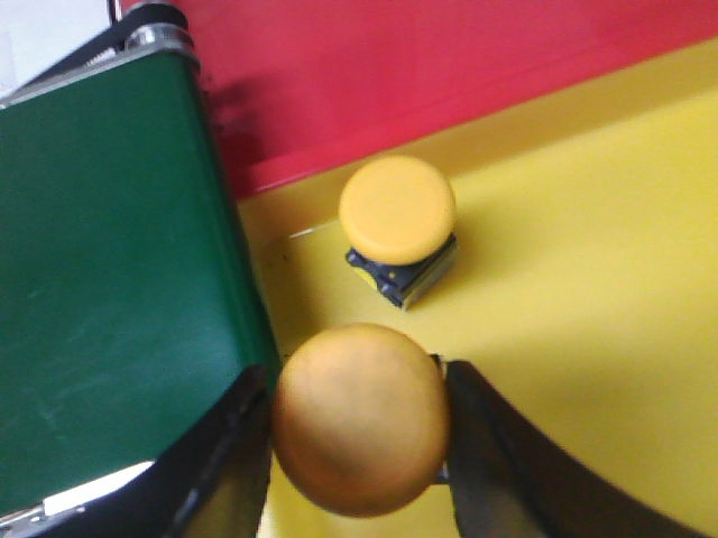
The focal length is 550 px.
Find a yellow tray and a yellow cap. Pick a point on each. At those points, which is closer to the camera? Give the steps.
Yellow tray: at (579, 294), depth: about 23.8 cm
Yellow cap: at (397, 206), depth: about 18.0 cm
Depths: 18.0 < 23.8
Closer: yellow cap
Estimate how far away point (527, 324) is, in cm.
23.7
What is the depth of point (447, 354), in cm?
23.7
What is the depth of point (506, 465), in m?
0.07
